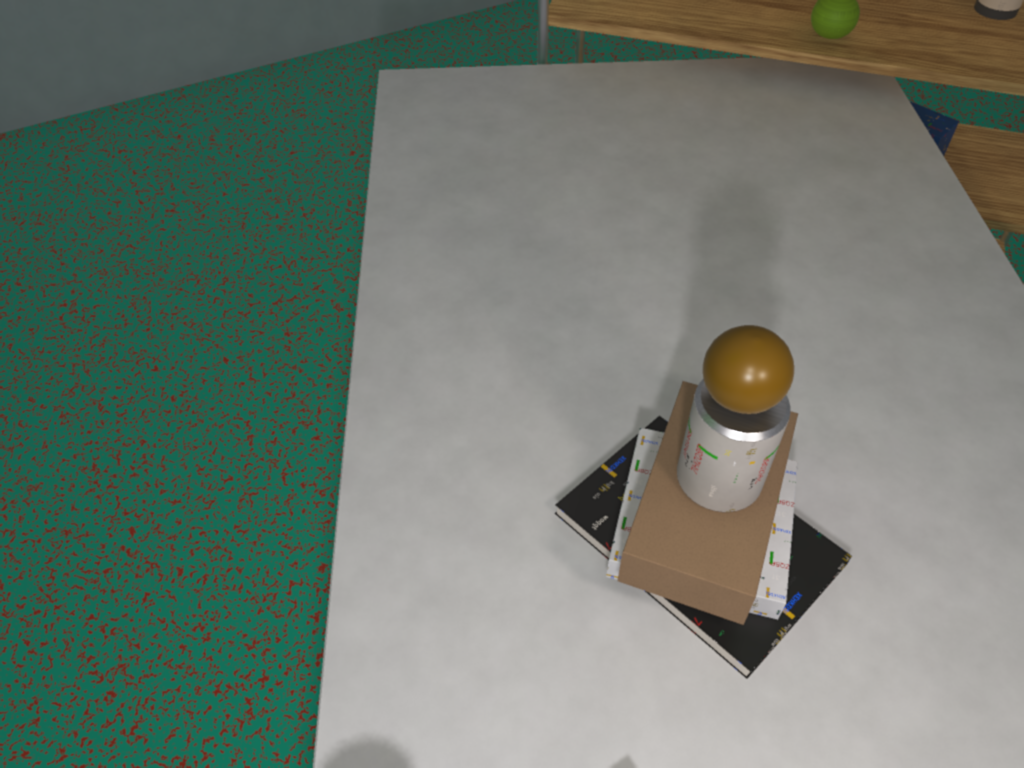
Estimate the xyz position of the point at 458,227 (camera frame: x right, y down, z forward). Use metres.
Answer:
(-0.070, -0.206, 1.135)

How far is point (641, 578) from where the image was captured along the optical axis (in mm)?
731

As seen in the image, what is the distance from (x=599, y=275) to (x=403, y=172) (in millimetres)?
338

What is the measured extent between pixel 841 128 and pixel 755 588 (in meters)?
0.847

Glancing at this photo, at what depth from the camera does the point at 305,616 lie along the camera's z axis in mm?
1500

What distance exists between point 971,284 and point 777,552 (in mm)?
515

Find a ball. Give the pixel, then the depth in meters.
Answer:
[748,369], 0.616 meters

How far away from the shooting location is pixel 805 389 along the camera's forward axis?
0.953 m

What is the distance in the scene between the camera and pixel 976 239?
1.112 metres

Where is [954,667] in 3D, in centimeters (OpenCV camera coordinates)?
(38.5, 24.6, 75.0)

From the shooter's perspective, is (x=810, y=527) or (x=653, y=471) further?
(x=810, y=527)

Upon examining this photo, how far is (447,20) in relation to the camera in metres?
2.848

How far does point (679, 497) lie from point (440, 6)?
2492mm

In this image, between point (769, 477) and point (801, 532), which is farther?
point (801, 532)

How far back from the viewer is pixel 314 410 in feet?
5.888

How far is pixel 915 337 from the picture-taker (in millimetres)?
1002

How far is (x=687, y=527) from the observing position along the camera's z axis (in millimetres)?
726

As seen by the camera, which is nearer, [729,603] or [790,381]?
[790,381]
